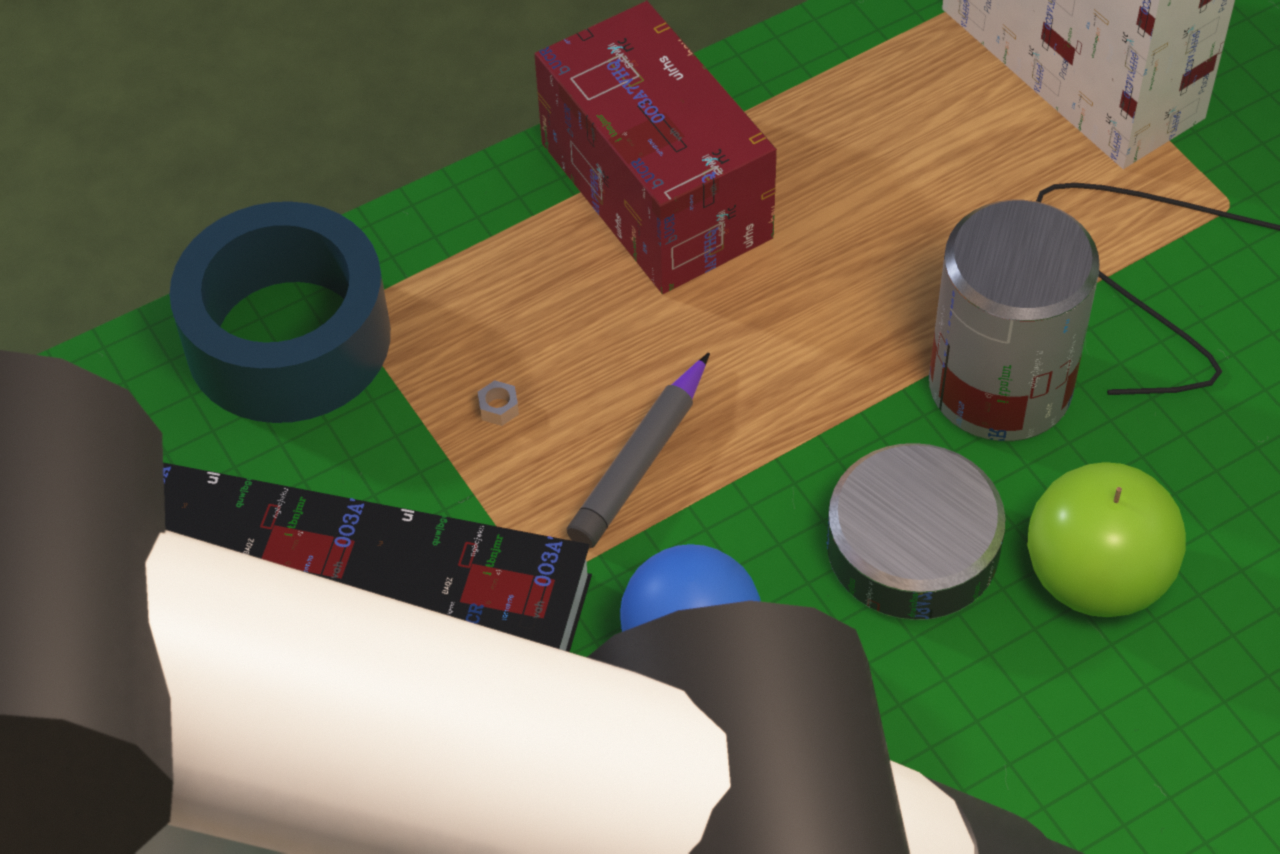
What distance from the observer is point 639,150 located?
125.8 centimetres

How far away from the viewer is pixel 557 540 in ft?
3.87

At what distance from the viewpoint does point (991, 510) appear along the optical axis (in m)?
1.18

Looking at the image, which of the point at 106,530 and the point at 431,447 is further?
the point at 431,447

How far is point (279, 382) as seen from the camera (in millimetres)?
1228

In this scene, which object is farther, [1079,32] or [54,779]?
[1079,32]

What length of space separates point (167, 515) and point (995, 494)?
404 millimetres

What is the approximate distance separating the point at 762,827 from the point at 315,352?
647mm

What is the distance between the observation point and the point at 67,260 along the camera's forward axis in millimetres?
2476

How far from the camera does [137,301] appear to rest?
2.44m

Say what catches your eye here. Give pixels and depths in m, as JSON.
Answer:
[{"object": "nut", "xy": [498, 393], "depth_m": 1.259}, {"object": "can", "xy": [1012, 319], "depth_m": 1.153}]

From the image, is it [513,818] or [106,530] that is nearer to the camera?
[106,530]

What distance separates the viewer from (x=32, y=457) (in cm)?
54.8

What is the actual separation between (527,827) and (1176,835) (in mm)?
589

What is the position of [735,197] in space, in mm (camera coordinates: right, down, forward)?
(50, -119, 1269)

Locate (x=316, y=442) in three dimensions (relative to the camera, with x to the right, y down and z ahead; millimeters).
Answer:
(-166, 8, 1250)

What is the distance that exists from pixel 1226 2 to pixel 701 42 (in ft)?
4.54

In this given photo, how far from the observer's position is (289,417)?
125.4 centimetres
